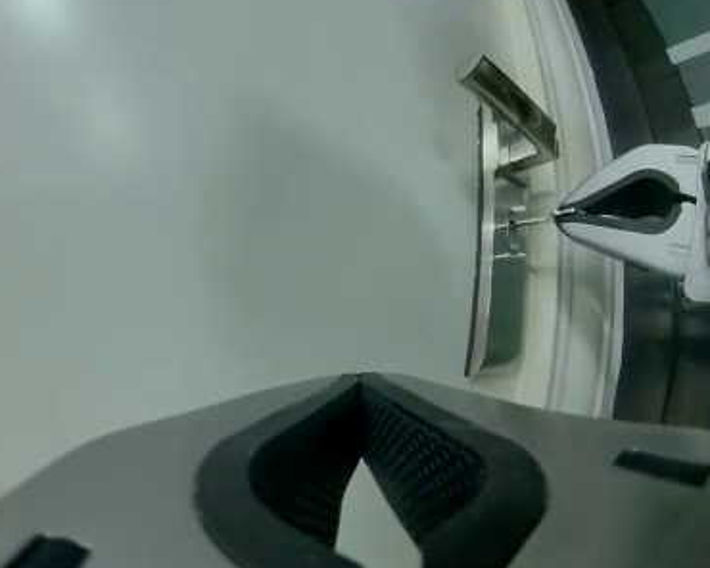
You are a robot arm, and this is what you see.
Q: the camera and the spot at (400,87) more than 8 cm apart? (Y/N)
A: Y
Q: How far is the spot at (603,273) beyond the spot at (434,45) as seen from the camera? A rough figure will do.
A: 6 cm
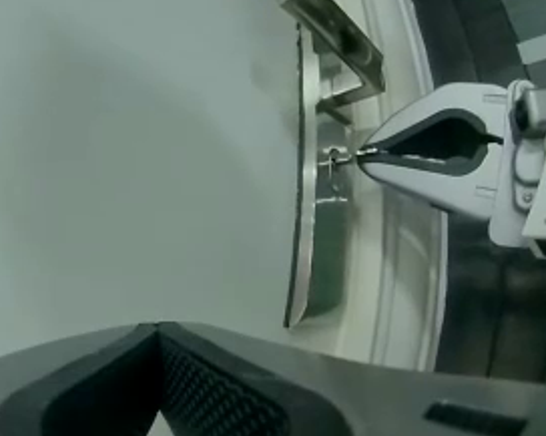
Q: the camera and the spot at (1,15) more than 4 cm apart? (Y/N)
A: Y
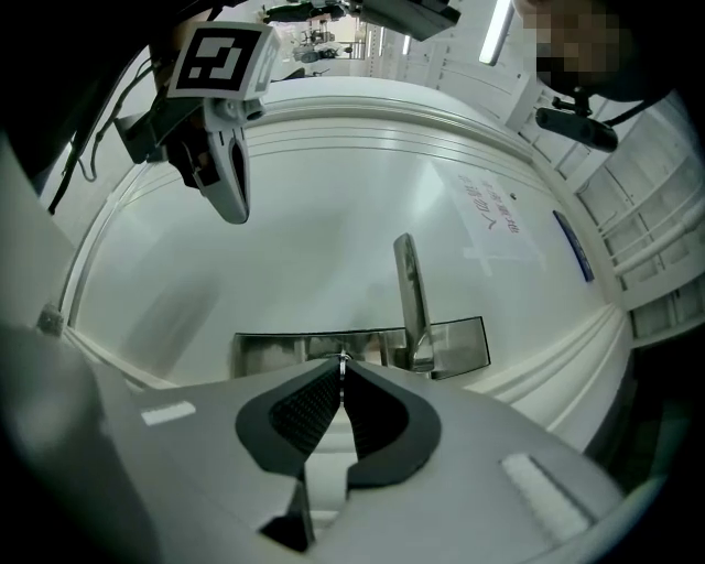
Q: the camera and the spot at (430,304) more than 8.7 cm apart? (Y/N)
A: Y
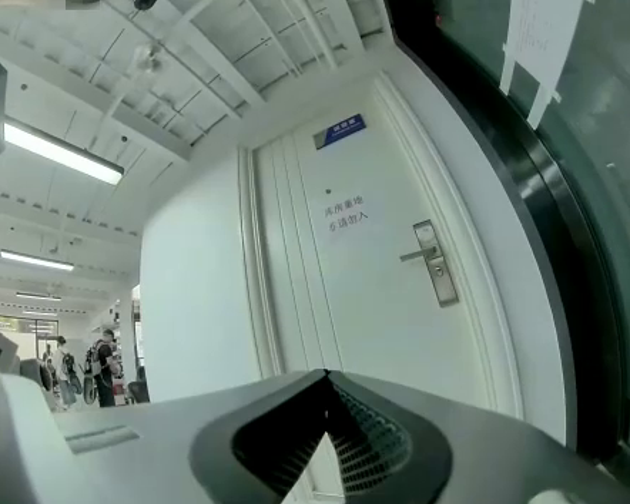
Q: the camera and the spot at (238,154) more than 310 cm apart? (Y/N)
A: N
